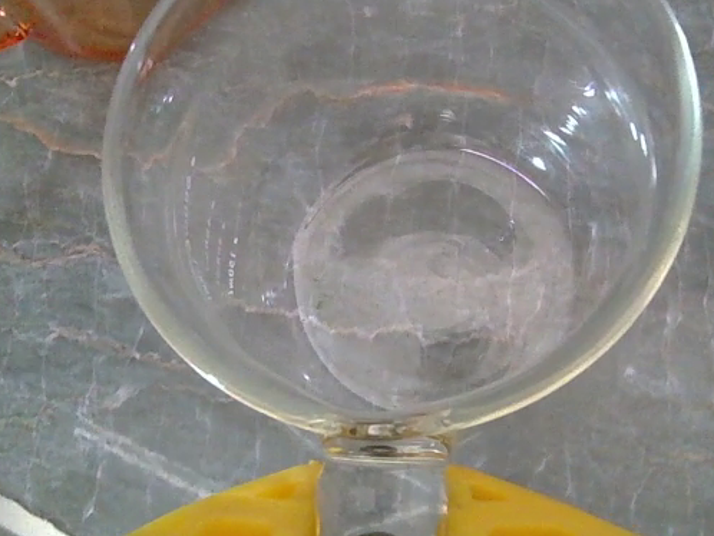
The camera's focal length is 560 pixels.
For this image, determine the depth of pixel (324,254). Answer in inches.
It's roughly 7.2 inches from the lens.
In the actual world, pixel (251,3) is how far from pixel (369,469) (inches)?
Looks like 7.1 inches.
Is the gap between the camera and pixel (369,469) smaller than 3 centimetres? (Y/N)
N
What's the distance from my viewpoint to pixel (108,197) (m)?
It's 0.197 metres away.
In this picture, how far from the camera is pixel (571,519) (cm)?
Roughly 6.9 centimetres.
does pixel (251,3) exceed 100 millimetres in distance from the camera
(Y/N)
Y
